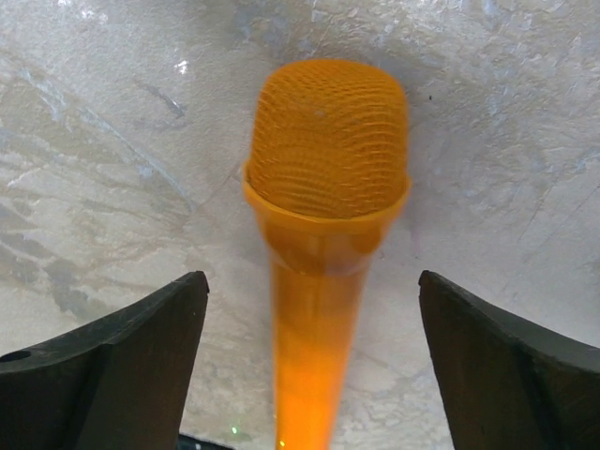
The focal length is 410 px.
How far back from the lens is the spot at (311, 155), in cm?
11.4 cm
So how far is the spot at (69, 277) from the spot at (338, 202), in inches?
5.2 in
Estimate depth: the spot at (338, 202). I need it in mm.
114 mm
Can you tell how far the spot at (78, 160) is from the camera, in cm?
14.9 cm
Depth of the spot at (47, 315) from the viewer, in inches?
7.6 in
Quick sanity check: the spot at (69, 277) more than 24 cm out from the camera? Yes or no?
no
